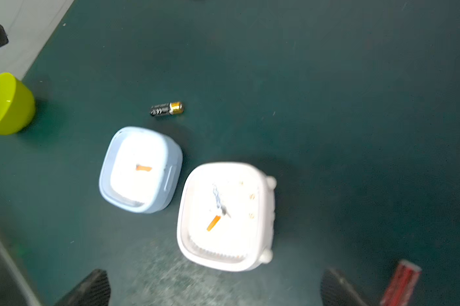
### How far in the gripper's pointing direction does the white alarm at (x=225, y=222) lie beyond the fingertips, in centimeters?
Around 10 centimeters.

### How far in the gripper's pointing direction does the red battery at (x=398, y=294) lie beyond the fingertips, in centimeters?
Around 5 centimeters.

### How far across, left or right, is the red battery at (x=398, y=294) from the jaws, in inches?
6 inches to the right.

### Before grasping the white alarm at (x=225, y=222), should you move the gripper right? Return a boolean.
True

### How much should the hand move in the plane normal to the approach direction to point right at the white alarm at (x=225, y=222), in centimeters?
1 centimeter to the right, 6 centimeters down.

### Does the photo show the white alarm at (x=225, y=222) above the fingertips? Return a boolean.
True.

